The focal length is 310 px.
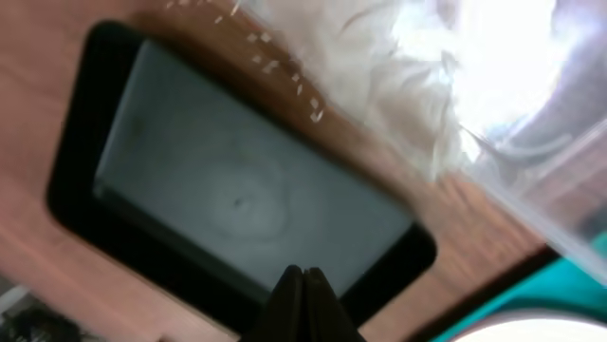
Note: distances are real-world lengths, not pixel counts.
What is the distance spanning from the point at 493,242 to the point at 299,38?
21.2 cm

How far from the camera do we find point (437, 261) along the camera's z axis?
0.254m

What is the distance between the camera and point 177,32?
22.2 cm

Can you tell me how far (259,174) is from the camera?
0.250 m

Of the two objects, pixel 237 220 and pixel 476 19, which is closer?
pixel 476 19

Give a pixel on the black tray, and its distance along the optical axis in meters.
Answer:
(228,195), 0.263 meters

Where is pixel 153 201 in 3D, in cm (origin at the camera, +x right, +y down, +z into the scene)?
(-13.8, 2.8, 28.0)

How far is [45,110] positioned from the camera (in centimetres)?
26.7

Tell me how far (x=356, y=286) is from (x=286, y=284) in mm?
215

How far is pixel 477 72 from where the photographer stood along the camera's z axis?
0.193m

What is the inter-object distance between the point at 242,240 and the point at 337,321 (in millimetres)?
228

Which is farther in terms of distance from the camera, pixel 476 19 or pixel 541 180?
pixel 541 180

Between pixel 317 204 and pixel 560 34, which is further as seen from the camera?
pixel 317 204

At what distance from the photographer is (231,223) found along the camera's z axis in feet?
0.897

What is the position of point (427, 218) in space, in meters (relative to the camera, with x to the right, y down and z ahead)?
(0.096, 0.037, 0.241)

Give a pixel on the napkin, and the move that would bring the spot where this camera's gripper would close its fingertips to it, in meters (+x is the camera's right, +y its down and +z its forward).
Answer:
(379, 66), offset (0.050, -0.102, 0.106)

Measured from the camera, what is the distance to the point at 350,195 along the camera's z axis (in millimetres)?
242

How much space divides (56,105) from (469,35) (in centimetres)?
32.5

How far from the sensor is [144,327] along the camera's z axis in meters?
0.354
